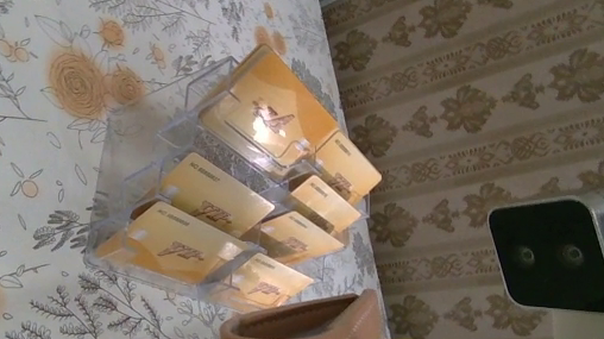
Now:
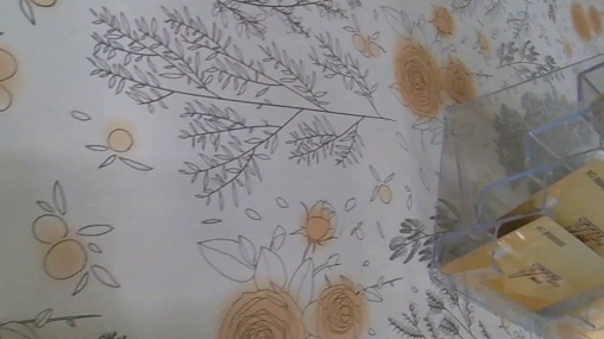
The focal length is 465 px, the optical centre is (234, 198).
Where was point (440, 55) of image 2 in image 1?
[106, 63]
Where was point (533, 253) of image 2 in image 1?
[167, 233]
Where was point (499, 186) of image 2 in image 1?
[136, 177]
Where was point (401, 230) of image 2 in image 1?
[49, 221]
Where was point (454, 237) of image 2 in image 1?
[107, 224]
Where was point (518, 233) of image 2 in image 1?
[146, 217]
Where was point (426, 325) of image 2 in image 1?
[77, 304]
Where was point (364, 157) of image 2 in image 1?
[4, 155]
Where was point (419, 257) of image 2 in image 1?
[70, 244]
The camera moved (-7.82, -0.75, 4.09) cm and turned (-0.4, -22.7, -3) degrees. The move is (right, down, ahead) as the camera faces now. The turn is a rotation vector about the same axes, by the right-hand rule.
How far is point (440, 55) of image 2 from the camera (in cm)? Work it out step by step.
In image 1: (106, 63)
Lens distortion: small
With the camera's turn undone = (106, 63) rotated by (0.4, 22.7, 3) degrees = (301, 61)
Disparity in x = 301 - 440 = -139 px
Pixels from centre = 301 - 234 = 67 px
Depth = (focal length × move right - pixels from centre × move ahead) / disparity = (465 × (-7.82) - 67 × 4.09) / (-139) = (-3636.3 - 274.03) / (-139) = -3910.33 / (-139) = 28.1 cm
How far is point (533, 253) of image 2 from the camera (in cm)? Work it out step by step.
In image 1: (167, 233)
Lens distortion: small
With the camera's turn undone = (167, 233) rotated by (0.4, 22.7, 3) degrees = (352, 232)
Disparity in x = 352 - 533 = -181 px
Pixels from centre = 352 - 234 = 118 px
Depth = (focal length × move right - pixels from centre × move ahead) / disparity = (465 × (-7.82) - 118 × 4.09) / (-181) = (-3636.3 - 482.62) / (-181) = -4118.92 / (-181) = 22.8 cm
